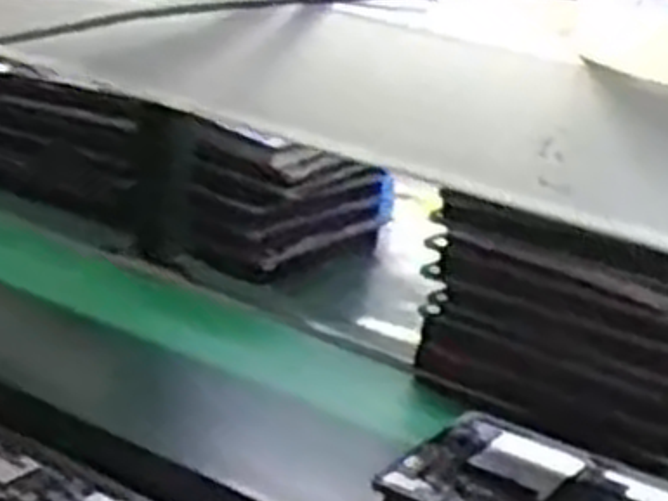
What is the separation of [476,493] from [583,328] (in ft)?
0.767

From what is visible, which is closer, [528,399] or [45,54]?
[45,54]

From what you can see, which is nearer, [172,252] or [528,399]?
[528,399]

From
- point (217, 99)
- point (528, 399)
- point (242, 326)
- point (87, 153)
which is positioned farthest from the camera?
point (87, 153)

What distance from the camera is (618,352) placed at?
1.148m

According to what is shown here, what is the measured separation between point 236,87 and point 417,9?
69 millimetres

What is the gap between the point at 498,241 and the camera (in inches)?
46.88

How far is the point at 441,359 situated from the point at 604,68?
0.863 meters

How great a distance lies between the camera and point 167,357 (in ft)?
4.581

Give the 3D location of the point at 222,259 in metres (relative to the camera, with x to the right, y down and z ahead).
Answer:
(-0.125, 0.010, 1.468)

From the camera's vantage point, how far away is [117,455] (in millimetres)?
1057

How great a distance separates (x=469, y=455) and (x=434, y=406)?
156 millimetres

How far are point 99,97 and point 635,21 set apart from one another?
1.313m

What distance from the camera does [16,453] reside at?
1020 mm

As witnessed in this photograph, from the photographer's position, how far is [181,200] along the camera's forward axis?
144.3cm

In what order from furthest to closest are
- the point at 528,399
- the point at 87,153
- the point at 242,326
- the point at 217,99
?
the point at 87,153 > the point at 242,326 > the point at 528,399 > the point at 217,99

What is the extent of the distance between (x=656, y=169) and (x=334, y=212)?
1.156m

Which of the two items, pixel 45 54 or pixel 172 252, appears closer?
pixel 45 54

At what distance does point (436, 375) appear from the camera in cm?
123.2

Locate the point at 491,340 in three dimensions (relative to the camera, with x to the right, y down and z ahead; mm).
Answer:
(146, 84, 1207)

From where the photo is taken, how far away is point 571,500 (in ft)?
3.339

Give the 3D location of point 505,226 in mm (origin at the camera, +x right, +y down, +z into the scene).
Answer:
(153, -21, 1177)

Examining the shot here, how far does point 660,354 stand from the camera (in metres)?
1.131
